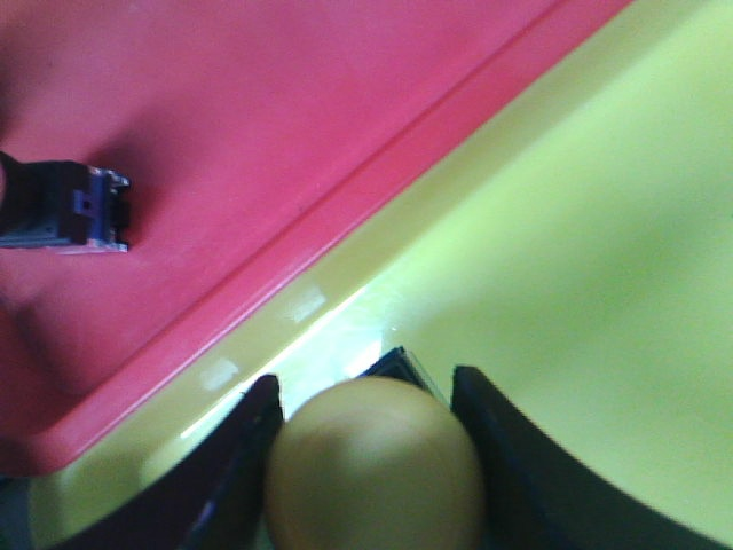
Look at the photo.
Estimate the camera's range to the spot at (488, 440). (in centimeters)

Roughly 8.7 centimeters.

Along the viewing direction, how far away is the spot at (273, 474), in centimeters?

Roughly 9.0 centimeters.

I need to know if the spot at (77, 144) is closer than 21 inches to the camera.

Yes.

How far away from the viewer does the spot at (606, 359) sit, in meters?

Roughly 0.193 meters.

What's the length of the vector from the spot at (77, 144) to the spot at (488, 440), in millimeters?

Roughly 213 millimeters.

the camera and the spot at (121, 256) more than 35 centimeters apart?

No.

